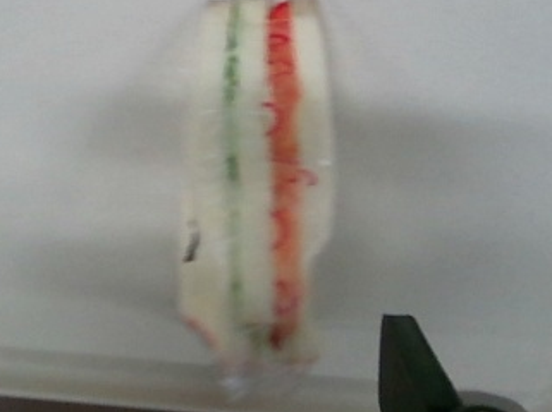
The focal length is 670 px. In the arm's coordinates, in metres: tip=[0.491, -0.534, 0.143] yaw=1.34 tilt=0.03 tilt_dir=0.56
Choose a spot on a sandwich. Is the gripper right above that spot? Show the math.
Sandwich: at (260, 179)
Going straight down, the gripper lands at: (199, 230)
Offset right in the picture ≈ 0.021 m
Offset up in the picture ≈ 0.017 m
Picture right, in the arm's axes = (cos(yaw), sin(yaw)) = (cos(1.34), sin(1.34)) = (0.229, 0.973)
Picture up, in the arm's axes = (-sin(yaw), cos(yaw)) = (-0.973, 0.229)
Move = offset right × picture right + offset up × picture up = 0.021 × (0.229, 0.973) + 0.017 × (-0.973, 0.229) = (-0.012, 0.024) m
New position = tip + move = (0.491, -0.534) + (-0.012, 0.024) = (0.479, -0.510) m
Distance to move = √((-0.012)² + 0.024²) = 0.027 m
Lined up (within 0.02 m)? 0.027 ≥ 0.02, so no
